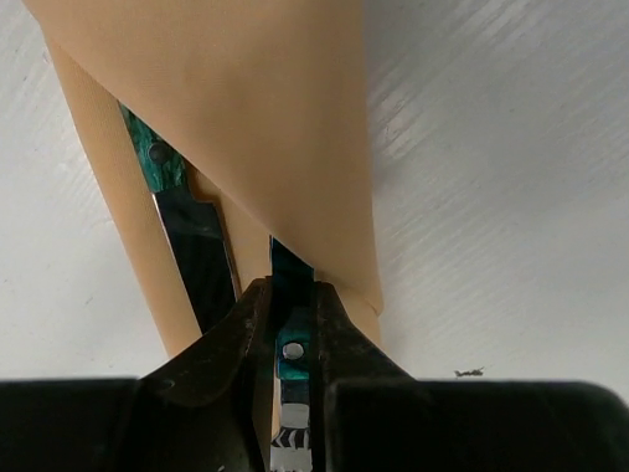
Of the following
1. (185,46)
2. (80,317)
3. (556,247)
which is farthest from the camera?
(80,317)

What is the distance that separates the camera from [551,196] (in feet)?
0.54

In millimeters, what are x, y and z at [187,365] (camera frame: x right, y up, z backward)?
(-22, -22, -82)

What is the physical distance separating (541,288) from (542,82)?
8.1cm

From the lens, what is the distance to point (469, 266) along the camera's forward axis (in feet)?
0.60

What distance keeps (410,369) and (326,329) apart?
0.408 feet

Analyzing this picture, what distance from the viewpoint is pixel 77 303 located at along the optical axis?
0.20 metres

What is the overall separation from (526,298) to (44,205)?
18.4cm

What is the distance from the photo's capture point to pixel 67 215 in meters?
0.17

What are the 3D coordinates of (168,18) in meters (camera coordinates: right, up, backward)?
(-0.037, 0.055, -0.121)

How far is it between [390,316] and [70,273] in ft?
0.42

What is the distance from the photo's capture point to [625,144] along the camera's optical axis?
155 millimetres

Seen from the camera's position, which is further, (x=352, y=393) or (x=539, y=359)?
(x=539, y=359)

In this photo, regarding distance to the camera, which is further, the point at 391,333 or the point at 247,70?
the point at 391,333

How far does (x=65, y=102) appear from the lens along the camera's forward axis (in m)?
0.15

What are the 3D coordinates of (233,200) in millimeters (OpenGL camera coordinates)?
(-24, 11, -147)

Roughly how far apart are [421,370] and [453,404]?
0.19 meters

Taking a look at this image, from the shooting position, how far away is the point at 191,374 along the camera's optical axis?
0.256 feet

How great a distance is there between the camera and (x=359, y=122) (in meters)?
0.14

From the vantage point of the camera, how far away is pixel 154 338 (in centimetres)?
20.5

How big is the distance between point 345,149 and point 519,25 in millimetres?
60

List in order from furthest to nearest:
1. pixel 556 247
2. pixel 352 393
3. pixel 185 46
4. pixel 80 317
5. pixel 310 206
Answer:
pixel 80 317, pixel 556 247, pixel 310 206, pixel 185 46, pixel 352 393

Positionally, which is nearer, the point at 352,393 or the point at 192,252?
the point at 352,393
